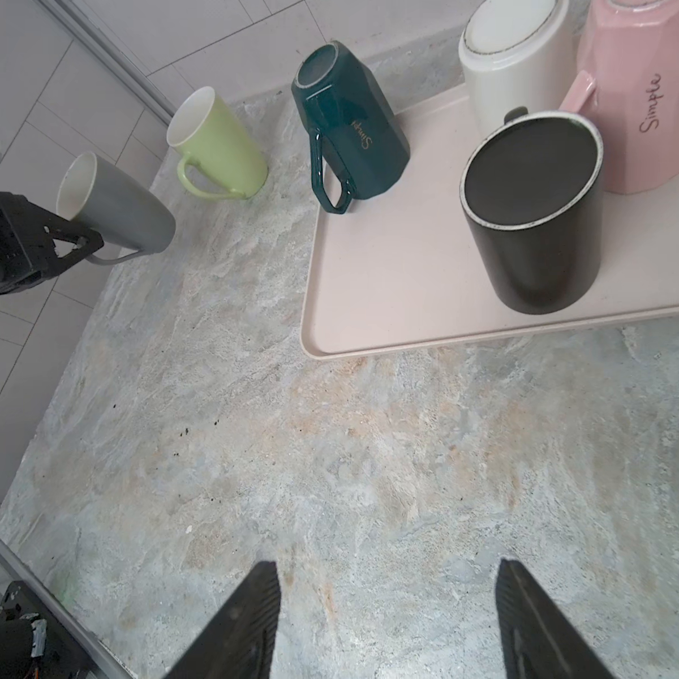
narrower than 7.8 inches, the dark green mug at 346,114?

Yes.

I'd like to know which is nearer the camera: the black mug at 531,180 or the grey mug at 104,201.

The black mug.

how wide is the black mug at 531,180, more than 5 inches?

No.

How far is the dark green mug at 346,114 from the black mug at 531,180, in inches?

8.2 inches.

